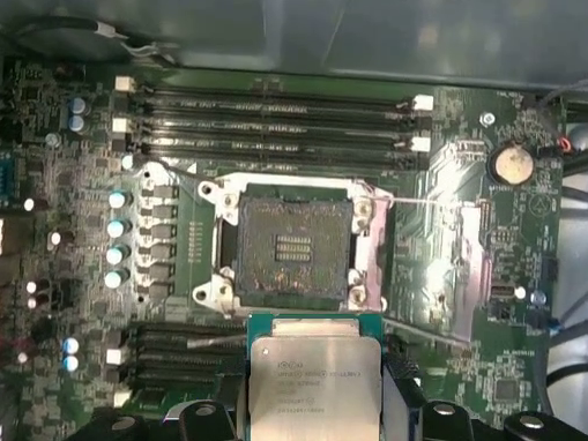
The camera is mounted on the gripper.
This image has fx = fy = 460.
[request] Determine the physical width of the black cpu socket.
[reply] 0.059 m.
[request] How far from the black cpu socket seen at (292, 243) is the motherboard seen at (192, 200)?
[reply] 0.058 m.
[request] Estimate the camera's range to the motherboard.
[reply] 0.243 m.
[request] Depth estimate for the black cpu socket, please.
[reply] 0.243 m.
